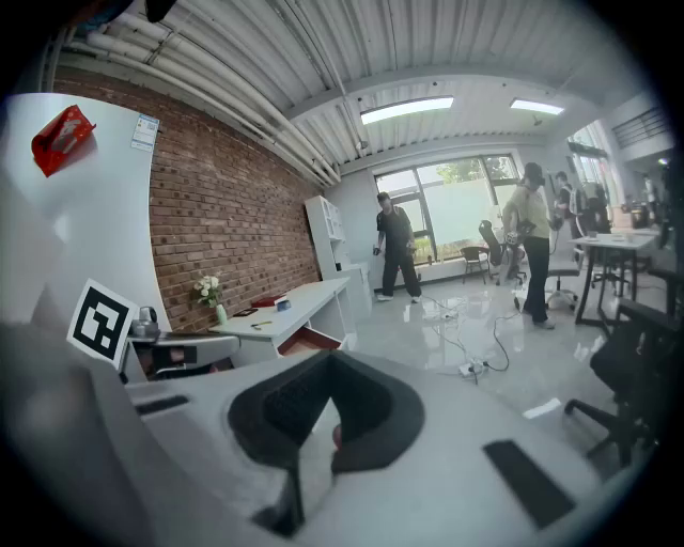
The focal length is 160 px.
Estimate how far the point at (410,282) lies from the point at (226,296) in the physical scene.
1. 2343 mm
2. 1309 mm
1. 2343 mm
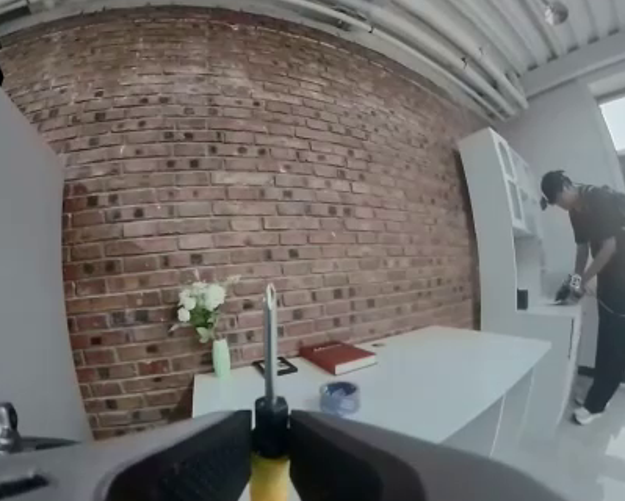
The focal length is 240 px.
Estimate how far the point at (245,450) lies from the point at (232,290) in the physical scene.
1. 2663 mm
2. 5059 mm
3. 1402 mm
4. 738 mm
4. 738 mm
